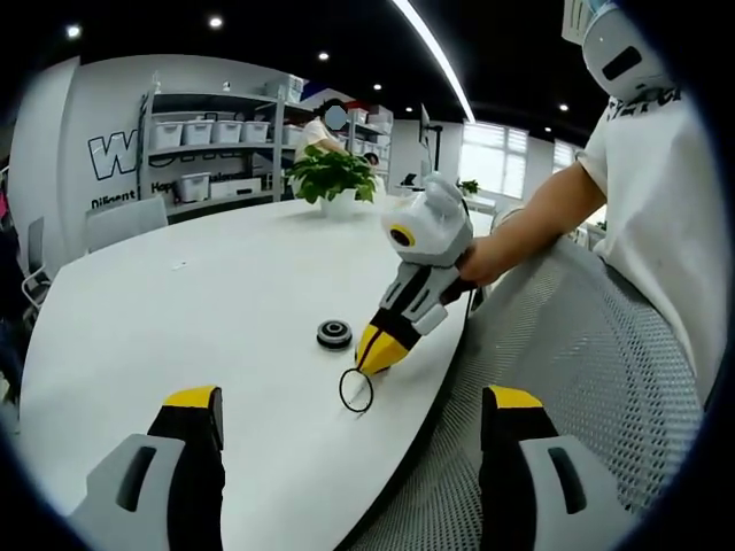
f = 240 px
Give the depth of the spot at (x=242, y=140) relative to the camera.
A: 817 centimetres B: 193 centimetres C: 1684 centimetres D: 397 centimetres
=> B
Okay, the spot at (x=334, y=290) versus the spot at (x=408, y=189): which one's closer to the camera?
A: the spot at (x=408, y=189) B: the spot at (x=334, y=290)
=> B
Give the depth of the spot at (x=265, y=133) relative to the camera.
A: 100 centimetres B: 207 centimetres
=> B
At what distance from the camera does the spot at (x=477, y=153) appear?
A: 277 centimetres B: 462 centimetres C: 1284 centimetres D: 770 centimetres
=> B
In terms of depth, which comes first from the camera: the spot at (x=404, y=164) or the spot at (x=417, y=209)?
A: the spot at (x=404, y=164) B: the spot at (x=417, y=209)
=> B
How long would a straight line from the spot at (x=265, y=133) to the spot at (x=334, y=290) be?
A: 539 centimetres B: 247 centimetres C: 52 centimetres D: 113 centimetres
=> B
